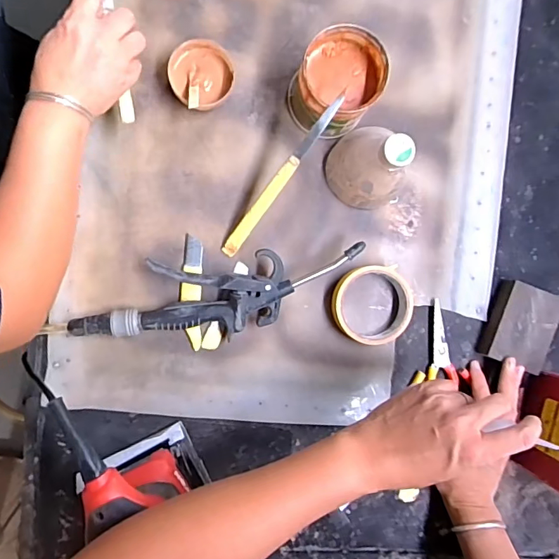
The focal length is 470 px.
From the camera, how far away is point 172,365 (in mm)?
529

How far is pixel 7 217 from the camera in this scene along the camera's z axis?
0.42 meters

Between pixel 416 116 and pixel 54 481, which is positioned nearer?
pixel 54 481

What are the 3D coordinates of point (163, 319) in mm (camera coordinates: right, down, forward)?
(-124, 43, 503)

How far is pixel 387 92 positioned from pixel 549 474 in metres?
0.47

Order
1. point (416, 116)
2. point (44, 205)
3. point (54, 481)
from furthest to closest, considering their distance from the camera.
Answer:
point (416, 116) → point (54, 481) → point (44, 205)

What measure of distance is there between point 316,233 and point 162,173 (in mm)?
187

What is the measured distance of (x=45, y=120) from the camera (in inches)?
16.93

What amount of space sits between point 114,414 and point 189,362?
0.10 metres

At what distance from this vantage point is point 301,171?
1.791ft

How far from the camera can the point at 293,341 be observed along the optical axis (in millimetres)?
544

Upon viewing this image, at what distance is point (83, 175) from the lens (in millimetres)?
512

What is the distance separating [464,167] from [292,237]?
0.23 m

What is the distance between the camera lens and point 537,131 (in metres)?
0.57

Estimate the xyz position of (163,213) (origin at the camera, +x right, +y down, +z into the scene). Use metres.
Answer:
(-0.129, -0.073, 0.527)

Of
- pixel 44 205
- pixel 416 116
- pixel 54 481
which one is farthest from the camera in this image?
pixel 416 116

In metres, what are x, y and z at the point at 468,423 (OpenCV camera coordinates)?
(0.153, 0.116, 0.374)

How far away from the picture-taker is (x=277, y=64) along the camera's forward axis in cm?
54.0

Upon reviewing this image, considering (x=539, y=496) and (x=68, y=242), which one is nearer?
(x=68, y=242)

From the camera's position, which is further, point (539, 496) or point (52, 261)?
point (539, 496)

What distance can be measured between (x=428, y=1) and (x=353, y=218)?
0.27 m

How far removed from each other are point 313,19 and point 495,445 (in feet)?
1.58

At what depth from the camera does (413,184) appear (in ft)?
1.82
